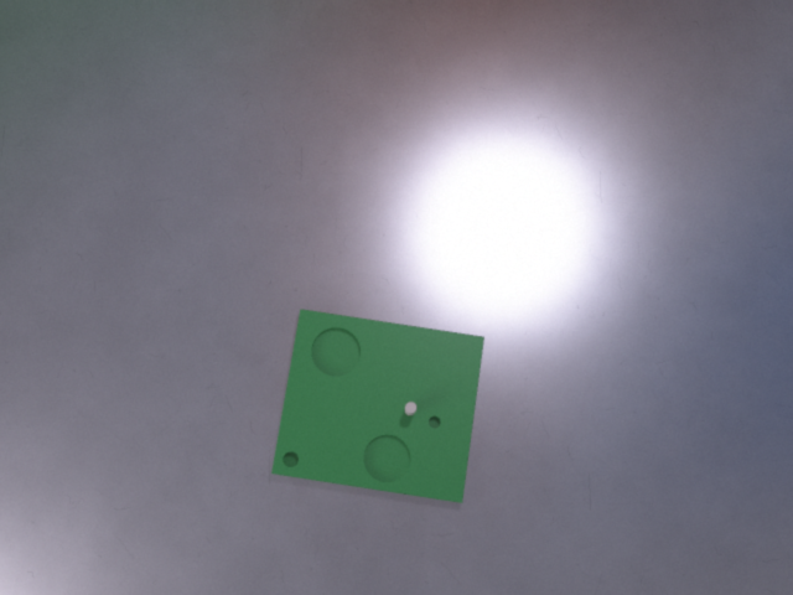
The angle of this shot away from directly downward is 12 deg.
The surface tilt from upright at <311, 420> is 90 deg.
